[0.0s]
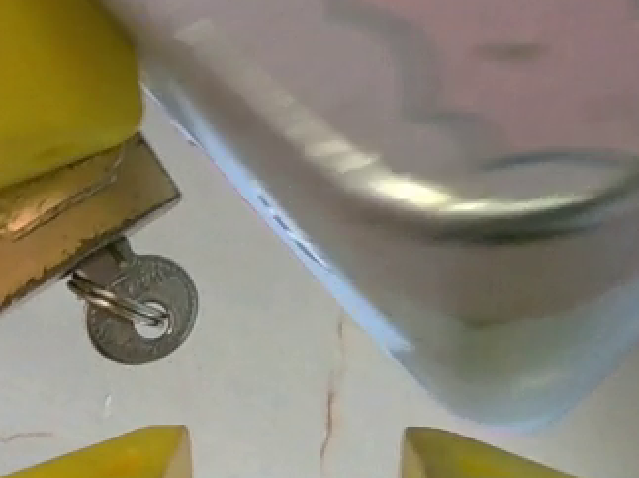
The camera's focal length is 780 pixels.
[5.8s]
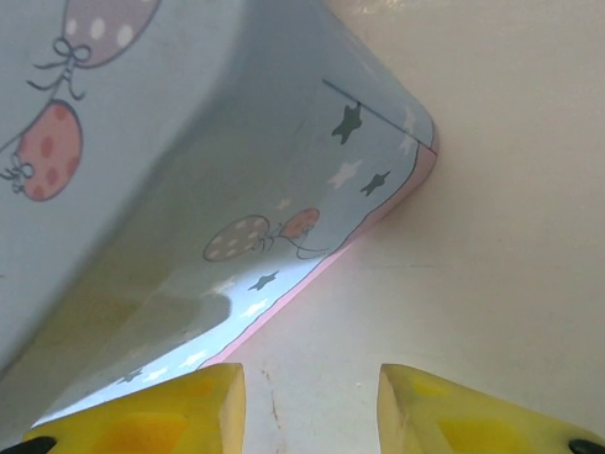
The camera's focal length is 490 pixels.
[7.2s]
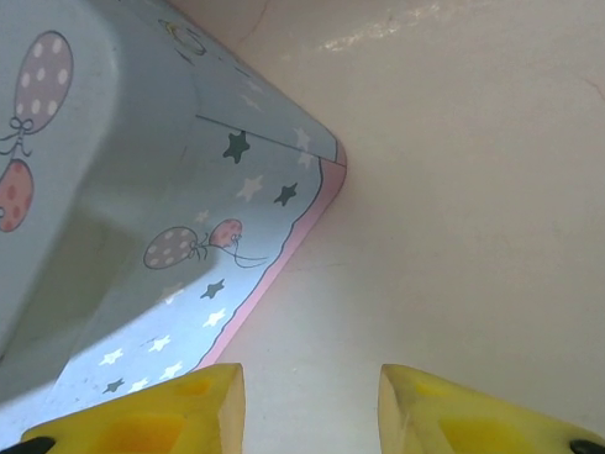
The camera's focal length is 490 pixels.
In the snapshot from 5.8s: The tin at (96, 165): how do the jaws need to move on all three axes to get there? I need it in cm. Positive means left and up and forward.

[2.4, 5.3, -1.9]

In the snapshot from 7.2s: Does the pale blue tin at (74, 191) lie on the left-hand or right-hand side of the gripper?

left

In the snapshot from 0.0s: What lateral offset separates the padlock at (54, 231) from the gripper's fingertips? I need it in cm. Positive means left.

3.1

